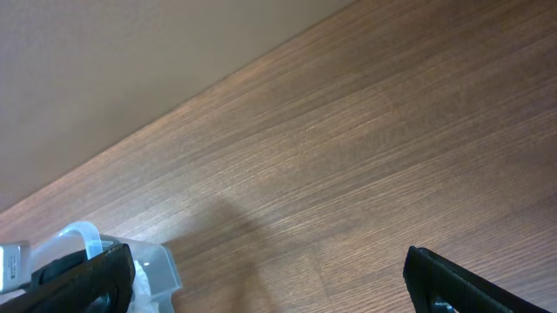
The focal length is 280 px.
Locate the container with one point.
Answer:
[157,261]

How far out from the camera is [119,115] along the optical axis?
42.2 cm

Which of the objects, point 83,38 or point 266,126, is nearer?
point 83,38

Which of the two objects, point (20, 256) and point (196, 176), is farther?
point (196, 176)

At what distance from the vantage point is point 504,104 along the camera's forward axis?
0.319 metres

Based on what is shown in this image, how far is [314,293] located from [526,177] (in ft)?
0.844

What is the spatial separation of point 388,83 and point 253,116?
18.8 cm

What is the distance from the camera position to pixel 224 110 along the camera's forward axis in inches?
16.91

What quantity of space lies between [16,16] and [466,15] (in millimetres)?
500

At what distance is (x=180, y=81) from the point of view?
0.415m

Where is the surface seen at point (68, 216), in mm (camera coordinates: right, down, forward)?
(-341, 101, 459)

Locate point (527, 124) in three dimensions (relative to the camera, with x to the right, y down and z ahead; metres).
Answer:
(0.276, -0.034, 0.306)

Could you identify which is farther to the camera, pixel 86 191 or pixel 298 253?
pixel 86 191

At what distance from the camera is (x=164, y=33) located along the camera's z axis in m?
0.336

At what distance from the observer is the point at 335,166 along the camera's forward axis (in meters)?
0.355

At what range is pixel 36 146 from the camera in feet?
1.347

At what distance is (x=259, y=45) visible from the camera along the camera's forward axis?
41.9 cm

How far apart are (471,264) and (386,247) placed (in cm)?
8.1
